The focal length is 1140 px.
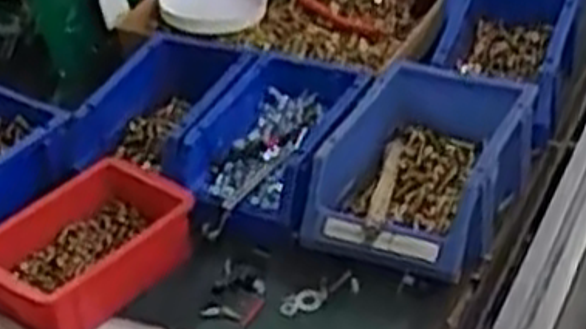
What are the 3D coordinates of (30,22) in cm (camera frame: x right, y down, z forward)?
(-24.8, -13.4, 107.1)

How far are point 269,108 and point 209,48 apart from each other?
0.278ft

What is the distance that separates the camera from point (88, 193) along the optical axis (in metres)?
0.895

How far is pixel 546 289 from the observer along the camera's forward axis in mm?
839

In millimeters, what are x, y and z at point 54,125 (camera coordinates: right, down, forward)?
(-191, -31, 912)

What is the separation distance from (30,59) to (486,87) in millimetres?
436

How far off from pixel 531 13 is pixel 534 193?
0.186m

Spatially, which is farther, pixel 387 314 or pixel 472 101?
pixel 472 101

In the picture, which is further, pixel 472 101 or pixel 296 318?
pixel 472 101

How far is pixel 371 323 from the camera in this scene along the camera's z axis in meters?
0.803

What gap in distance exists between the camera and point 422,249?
0.794m

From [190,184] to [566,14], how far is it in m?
0.343

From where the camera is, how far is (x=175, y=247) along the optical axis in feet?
2.767

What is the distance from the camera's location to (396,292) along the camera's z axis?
81.1 centimetres

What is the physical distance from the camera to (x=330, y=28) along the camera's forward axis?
3.366 ft

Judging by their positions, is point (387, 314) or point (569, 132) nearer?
point (387, 314)

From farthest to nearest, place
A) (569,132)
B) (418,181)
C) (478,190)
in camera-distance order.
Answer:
(569,132) > (418,181) > (478,190)

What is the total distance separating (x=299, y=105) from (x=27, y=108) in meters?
0.223

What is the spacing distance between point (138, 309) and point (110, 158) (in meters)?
0.137

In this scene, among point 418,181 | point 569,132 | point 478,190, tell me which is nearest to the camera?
point 478,190

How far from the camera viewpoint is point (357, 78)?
3.031ft

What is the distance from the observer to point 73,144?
90.7cm

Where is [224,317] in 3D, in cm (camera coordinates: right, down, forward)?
(-4.8, 10.9, 81.3)
